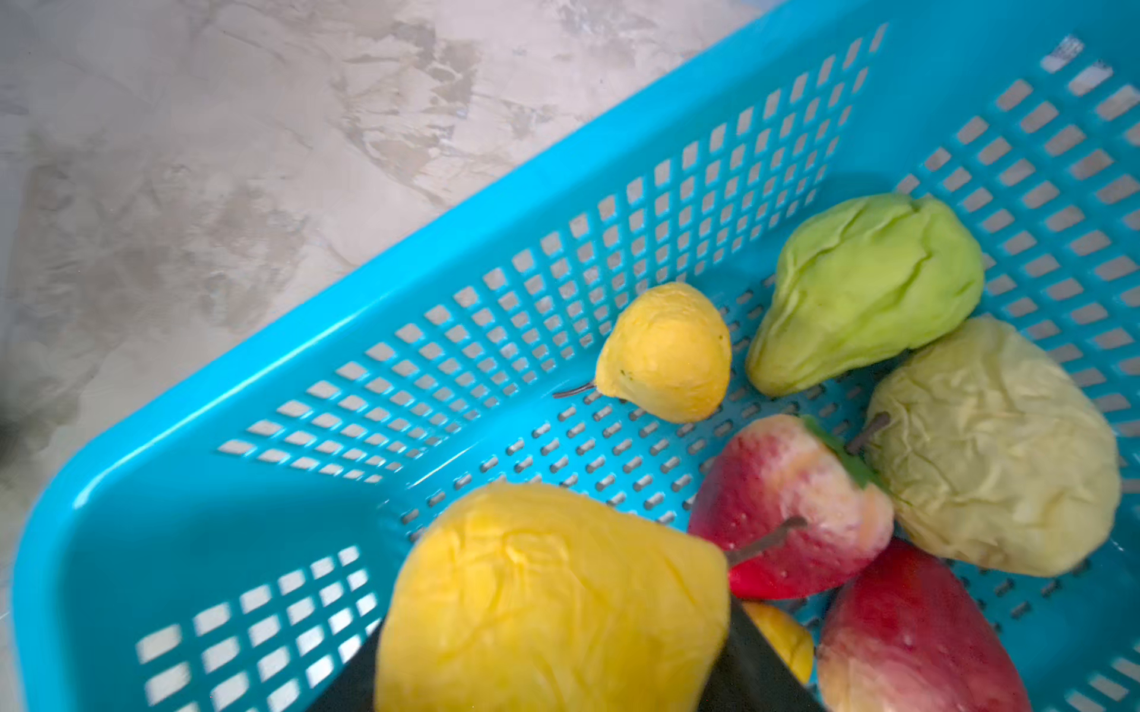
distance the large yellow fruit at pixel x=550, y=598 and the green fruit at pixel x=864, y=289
15.0 centimeters.
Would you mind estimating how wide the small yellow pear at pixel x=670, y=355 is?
4.8 centimeters.
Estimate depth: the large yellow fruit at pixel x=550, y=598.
6.0 centimeters.
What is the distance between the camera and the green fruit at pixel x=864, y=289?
14.5 centimeters.
